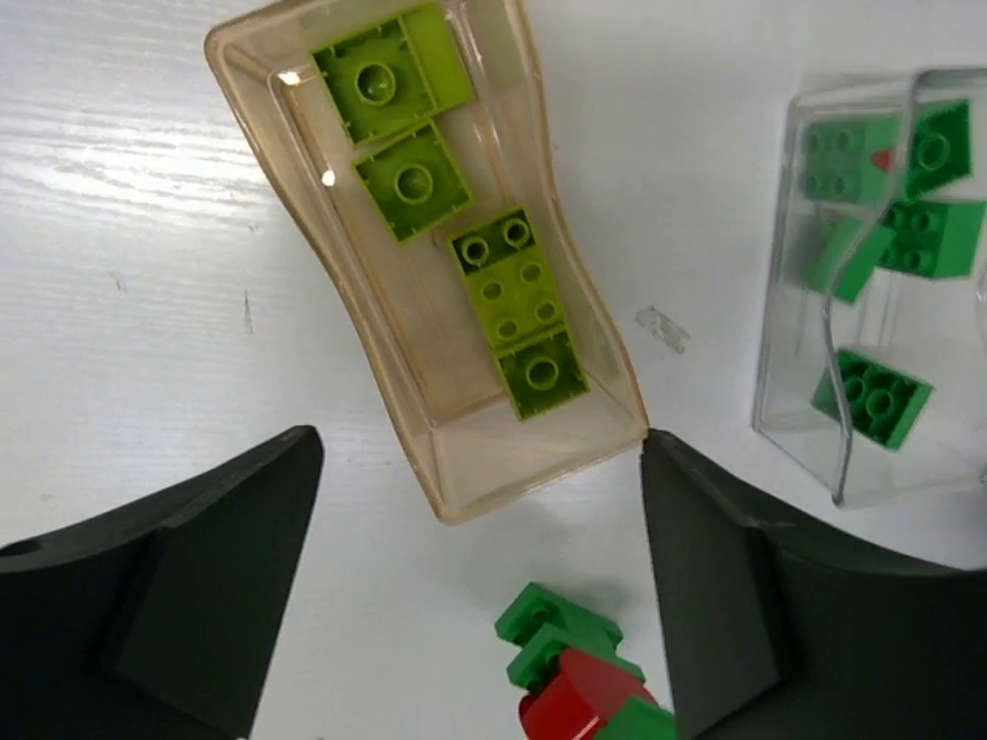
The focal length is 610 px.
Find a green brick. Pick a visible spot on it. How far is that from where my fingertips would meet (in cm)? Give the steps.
Where the fingertips would meet: pixel (468, 443), depth ≈ 14.9 cm
Green brick: pixel (395, 73), depth ≈ 19.3 cm
Ahead = object depth - fingertip depth = 19.3 - 14.9 = 4.4 cm
Right of the fingertips ≈ -2.5 cm
Down from the fingertips ≈ -11.4 cm
Distance = √(ahead² + right² + down²) = √(4.4² + (-2.5)² + (-11.4)²) = 12.5 cm
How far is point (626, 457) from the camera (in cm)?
29.2
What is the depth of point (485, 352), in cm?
25.8
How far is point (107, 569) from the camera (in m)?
0.073
